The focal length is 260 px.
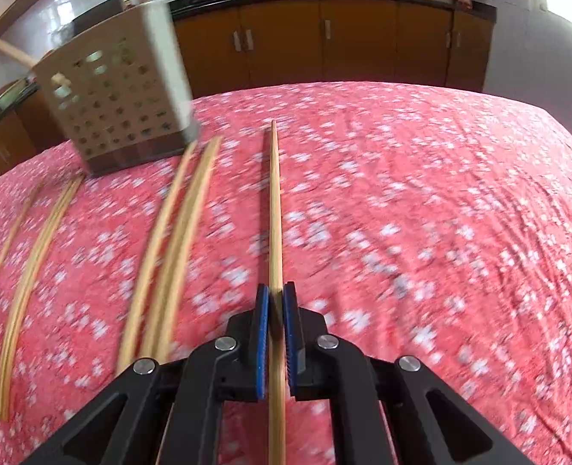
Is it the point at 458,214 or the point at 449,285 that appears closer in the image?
the point at 449,285

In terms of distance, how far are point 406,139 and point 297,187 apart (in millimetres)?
118

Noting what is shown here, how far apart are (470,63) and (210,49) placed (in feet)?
5.032

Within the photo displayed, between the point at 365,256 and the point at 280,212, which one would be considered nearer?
the point at 365,256

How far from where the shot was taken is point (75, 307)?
0.131m

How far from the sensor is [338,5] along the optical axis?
88.6cm

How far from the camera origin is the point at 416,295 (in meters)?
0.124

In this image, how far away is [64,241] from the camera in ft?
0.558

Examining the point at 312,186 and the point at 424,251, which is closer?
the point at 424,251

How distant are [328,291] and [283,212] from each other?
61 millimetres

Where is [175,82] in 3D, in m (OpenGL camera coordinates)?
(-0.092, 0.126, -0.182)

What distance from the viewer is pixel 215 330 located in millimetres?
122

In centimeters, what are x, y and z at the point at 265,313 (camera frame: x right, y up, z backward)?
(-0.8, -3.1, -9.8)

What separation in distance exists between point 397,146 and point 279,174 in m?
0.108

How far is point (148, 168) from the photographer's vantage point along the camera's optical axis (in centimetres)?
21.7

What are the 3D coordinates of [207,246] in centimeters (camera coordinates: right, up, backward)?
(-4.7, -0.8, -15.6)

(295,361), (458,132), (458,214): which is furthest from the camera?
(458,132)

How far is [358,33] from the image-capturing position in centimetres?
100.4

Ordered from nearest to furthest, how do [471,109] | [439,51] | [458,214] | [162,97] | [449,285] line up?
[449,285], [458,214], [162,97], [471,109], [439,51]

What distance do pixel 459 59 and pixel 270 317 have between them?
5.877 ft

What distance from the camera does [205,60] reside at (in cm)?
104.0

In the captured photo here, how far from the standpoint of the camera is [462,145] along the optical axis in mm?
206

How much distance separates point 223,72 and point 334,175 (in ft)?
4.045
